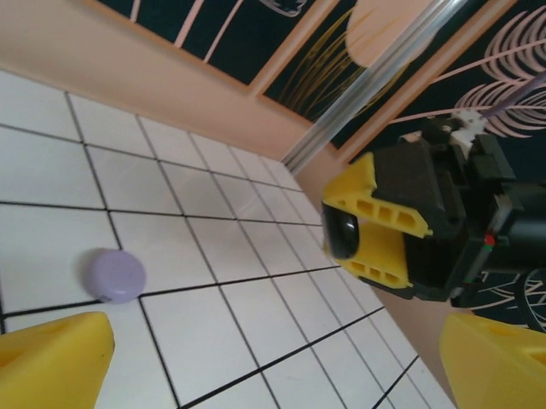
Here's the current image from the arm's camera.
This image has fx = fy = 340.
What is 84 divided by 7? 12
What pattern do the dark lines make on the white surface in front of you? A grid of squares
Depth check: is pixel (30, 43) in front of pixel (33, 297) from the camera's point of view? No.
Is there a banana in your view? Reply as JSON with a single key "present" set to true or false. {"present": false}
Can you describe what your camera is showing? A small round purple object sits on a white surface with dark grid lines, with yellow gripper fingers at the edges, a black and yellow mechanical device on the right, and a dark patterned backdrop behind.
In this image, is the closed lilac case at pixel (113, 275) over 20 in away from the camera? No.
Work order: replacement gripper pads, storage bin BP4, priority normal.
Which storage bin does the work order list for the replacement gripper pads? The work order lists storage bin BP4.
